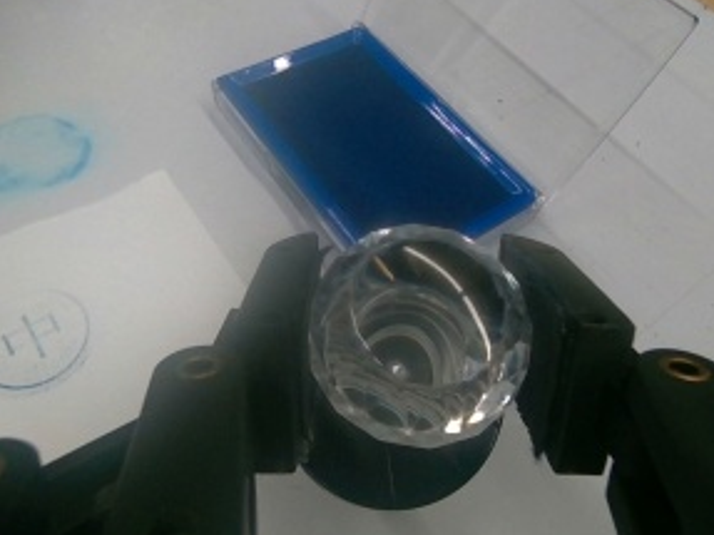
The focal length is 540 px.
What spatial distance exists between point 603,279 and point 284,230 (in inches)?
5.39

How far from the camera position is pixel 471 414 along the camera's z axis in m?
0.078

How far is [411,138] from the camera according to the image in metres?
0.243

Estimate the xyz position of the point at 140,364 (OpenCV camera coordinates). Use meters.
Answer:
(-0.077, 0.035, 0.195)

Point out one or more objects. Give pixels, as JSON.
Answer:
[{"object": "clear faceted-top round stamp", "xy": [416, 334]}]

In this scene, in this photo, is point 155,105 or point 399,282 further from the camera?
point 155,105

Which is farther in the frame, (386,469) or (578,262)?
(578,262)

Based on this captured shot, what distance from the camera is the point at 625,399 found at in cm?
7.2

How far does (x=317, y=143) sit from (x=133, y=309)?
102mm

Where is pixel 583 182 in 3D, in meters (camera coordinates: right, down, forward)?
(0.108, -0.040, 0.256)

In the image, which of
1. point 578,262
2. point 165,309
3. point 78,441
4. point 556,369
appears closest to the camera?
point 556,369

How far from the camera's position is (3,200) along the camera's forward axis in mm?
227

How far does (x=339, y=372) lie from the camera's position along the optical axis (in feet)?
0.267

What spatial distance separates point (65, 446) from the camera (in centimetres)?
17.9

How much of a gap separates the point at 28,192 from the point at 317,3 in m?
0.187

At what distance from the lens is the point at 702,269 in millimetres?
235

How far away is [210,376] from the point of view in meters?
0.069

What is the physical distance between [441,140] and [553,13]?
152 mm
